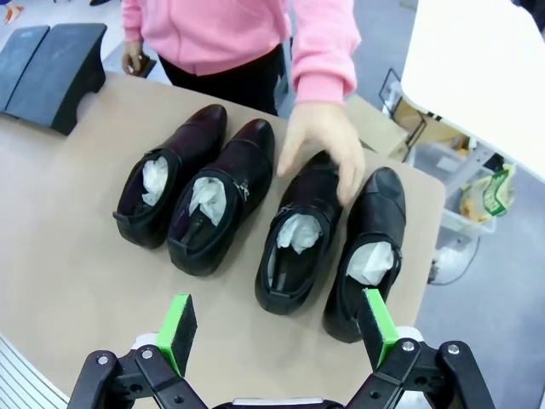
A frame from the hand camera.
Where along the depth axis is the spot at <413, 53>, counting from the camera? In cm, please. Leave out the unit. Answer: 63.7
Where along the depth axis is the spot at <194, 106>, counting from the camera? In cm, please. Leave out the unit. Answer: 55.3
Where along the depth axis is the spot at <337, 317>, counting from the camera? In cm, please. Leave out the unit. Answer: 34.3
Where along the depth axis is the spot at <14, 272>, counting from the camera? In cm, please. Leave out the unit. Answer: 42.6
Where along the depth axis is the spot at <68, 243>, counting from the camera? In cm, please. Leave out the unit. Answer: 45.0
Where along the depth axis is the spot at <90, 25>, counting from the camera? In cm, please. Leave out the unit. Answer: 50.8
